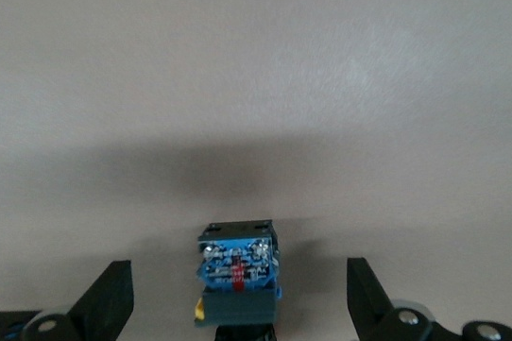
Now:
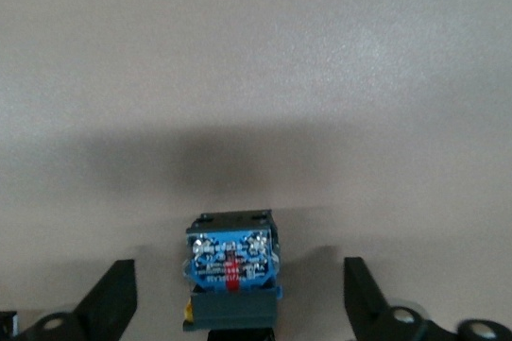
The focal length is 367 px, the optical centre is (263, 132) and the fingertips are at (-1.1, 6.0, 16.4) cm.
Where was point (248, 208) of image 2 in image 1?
[252, 218]
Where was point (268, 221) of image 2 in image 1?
[269, 230]
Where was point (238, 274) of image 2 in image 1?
[243, 276]
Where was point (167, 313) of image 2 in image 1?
[180, 310]
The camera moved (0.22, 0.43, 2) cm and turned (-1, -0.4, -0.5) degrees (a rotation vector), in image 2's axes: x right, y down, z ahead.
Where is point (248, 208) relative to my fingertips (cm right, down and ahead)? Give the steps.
Match in image 1: (252, 218)
Lens distortion: small
Corrected for the turn = (252, 218) rotated by (1, 0.4, 0.5) degrees = (254, 211)
Disparity in x = 254 - 248 = 6 px, too small to triangulate
Depth ≈ 16.2 cm
Right of the camera = (x - centre x) · depth / focal length = (248 - 263) · 16.2 / 367 = -0.7 cm
Down from the camera = (y - centre y) · depth / focal length = (208 - 132) · 16.2 / 367 = 3.4 cm
Offset = (right, down, depth) - fingertips = (-0.7, 3.4, 16.2) - (-1.1, 6.0, 16.4) = (0.4, -2.6, -0.2) cm
Between the fingers? no
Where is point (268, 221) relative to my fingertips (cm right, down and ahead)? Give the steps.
Match in image 1: (269, 230)
Lens distortion: small
Corrected for the turn = (269, 230) rotated by (1, 0.4, 0.5) degrees = (271, 223)
Disparity in x = 271 - 268 = 3 px, too small to triangulate
Depth ≈ 14.9 cm
Right of the camera = (x - centre x) · depth / focal length = (268 - 263) · 14.9 / 367 = 0.2 cm
Down from the camera = (y - centre y) · depth / focal length = (221 - 132) · 14.9 / 367 = 3.6 cm
Offset = (right, down, depth) - fingertips = (0.2, 3.6, 14.9) - (-1.1, 6.0, 16.4) = (1.3, -2.4, -1.5) cm
Between the fingers? no
